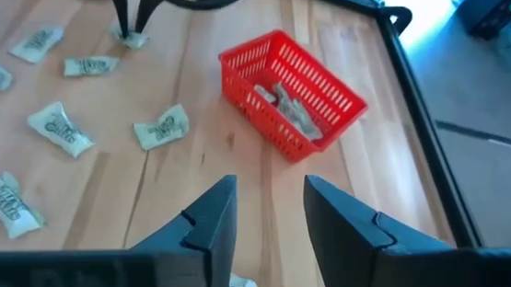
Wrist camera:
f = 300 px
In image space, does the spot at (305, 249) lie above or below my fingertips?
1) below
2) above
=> 1
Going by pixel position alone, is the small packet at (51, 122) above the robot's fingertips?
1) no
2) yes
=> 2
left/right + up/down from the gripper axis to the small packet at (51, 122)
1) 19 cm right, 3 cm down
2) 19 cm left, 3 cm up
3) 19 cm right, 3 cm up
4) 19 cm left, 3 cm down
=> 4
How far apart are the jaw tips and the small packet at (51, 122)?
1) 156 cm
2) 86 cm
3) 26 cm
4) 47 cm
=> 3
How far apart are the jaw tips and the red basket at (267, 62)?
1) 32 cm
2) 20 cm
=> 1
